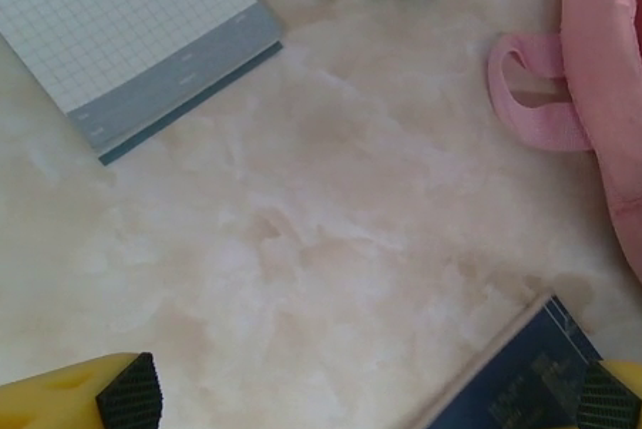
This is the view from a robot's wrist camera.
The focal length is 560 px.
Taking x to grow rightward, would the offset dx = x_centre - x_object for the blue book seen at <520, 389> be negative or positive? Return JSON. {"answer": "negative"}
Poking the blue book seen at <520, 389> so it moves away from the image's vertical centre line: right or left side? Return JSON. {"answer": "left"}
